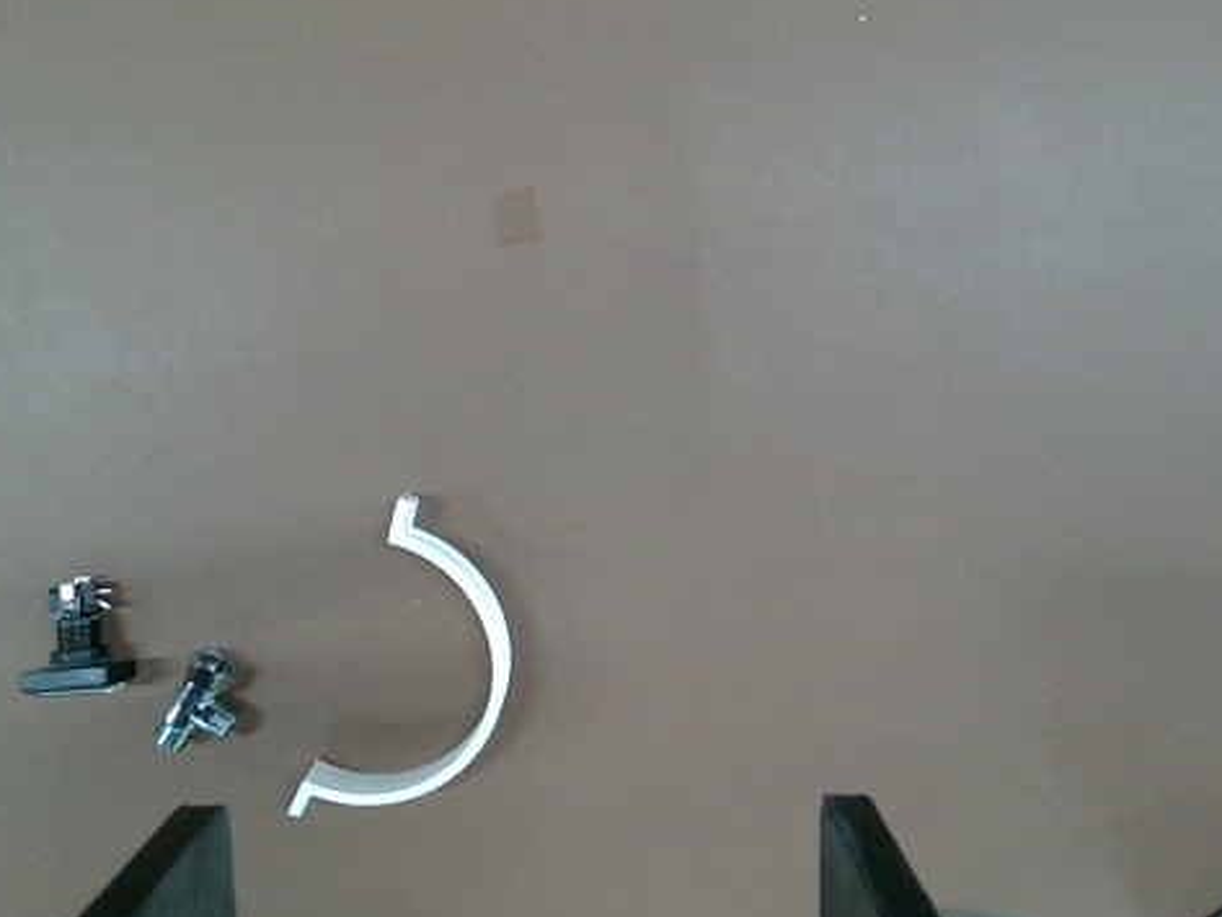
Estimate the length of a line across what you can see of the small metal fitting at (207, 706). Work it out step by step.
Real size: about 3.7 cm
Endpoints: (179, 693), (237, 721)
Apparent size = sqrt((237 - 179)^2 + (721 - 693)^2) = 64 px
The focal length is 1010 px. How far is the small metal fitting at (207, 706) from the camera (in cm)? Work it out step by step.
Depth = focal length * real size / apparent size = 1010 * 3.7 / 64 = 58.4 cm
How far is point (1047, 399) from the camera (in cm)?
55.0
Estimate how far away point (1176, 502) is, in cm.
55.2
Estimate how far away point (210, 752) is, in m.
0.585
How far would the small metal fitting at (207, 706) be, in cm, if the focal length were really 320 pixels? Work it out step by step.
Depth = focal length * real size / apparent size = 320 * 3.7 / 64 = 18.5 cm
